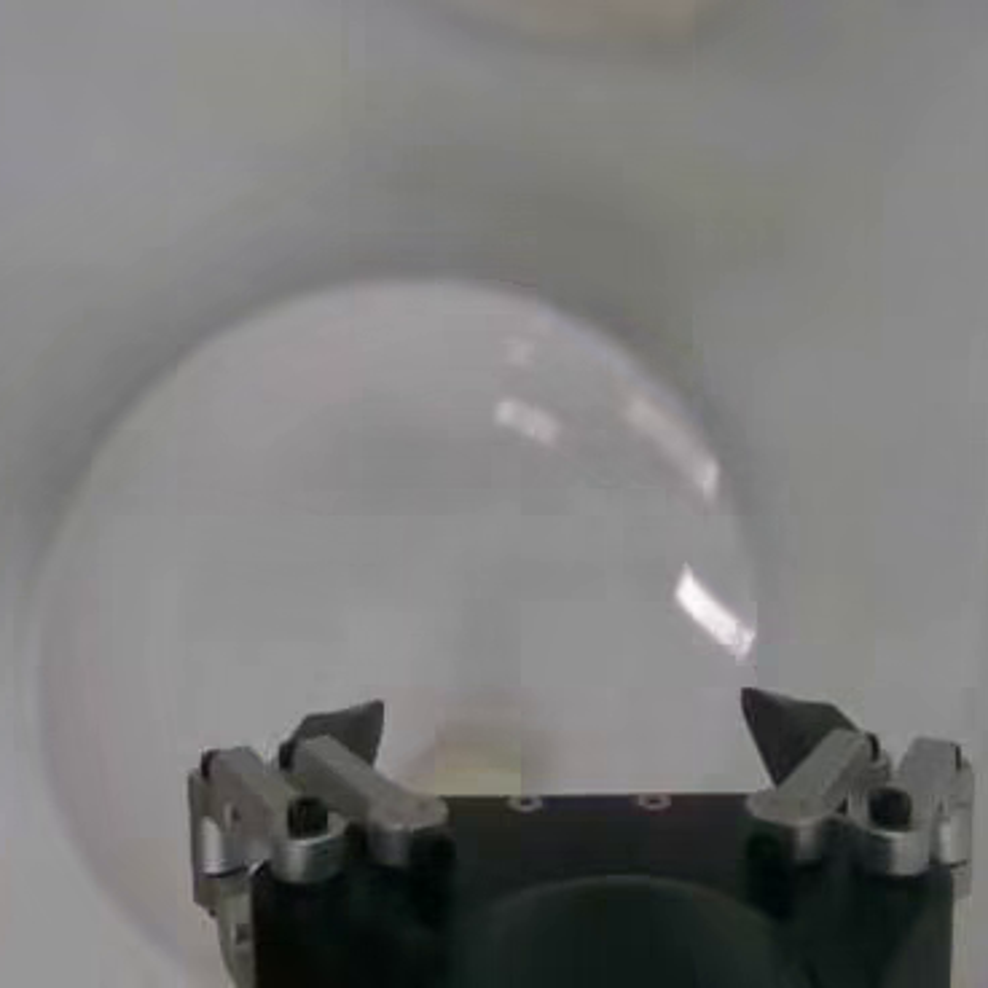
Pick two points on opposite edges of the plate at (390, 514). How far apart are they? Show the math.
True size ≈ 30.3 cm
Edge pixels: (37, 687), (724, 482)
Size in the image = √((724 - 37)² + (687 - 482)²) = 717 px
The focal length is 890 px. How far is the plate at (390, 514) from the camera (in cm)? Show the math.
Distance from the camera = focal length × true size / size in the image = 890 × 30.3 / 717 = 37.6 cm
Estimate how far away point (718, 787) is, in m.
0.44
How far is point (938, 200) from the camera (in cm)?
48.5
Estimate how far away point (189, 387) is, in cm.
34.8
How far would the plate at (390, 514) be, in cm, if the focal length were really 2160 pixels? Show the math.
Distance from the camera = focal length × true size / size in the image = 2160 × 30.3 / 717 = 91.3 cm
